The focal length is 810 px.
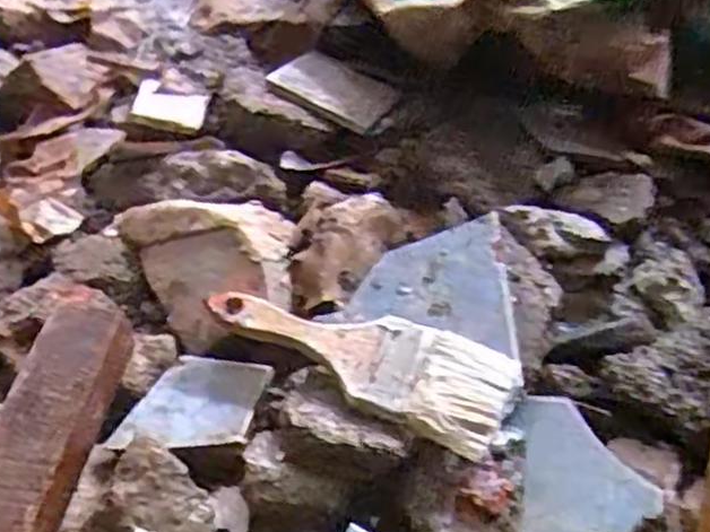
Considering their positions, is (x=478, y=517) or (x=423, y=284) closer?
(x=478, y=517)

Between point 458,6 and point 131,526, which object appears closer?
point 131,526

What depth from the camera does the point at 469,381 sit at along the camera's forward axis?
0.46 metres

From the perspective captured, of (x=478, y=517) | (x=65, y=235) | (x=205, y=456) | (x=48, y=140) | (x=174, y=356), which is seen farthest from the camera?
(x=48, y=140)

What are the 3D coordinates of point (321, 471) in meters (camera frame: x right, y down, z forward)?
(-0.019, 0.116, 0.454)

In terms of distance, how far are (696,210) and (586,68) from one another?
133 millimetres

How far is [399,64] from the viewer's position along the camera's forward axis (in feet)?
2.33

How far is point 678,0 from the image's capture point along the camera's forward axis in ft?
1.86

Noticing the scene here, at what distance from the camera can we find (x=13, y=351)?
1.698 feet

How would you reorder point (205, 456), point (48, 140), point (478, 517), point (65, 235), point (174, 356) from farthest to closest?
point (48, 140) → point (65, 235) → point (174, 356) → point (205, 456) → point (478, 517)

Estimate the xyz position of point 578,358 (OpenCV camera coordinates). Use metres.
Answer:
(0.143, 0.059, 0.504)

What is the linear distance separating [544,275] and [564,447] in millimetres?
116

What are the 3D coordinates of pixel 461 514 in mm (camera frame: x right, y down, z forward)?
(58, 136, 434)

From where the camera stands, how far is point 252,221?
56.6cm

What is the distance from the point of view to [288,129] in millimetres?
655

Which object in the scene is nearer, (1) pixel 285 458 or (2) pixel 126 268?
(1) pixel 285 458

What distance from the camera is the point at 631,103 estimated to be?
23.10 inches

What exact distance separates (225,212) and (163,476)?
19.7cm

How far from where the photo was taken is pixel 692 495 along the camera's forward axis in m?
0.45

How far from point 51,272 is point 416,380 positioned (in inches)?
10.68

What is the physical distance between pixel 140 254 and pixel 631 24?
15.23 inches

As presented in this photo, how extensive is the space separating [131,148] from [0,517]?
1.010 feet

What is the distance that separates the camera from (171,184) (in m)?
0.61
